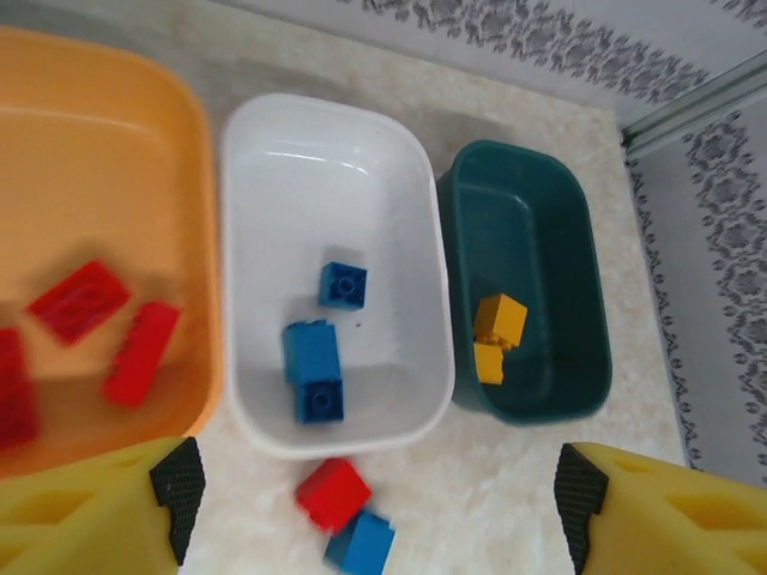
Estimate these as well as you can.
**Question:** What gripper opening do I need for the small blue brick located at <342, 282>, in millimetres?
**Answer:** about 36 mm

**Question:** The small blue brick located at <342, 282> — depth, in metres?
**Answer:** about 0.369 m

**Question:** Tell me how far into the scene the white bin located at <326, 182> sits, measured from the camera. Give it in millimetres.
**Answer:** about 400 mm

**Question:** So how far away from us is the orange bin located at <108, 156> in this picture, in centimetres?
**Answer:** about 32.4 cm

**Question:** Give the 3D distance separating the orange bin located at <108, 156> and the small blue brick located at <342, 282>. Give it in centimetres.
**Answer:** about 18.7 cm

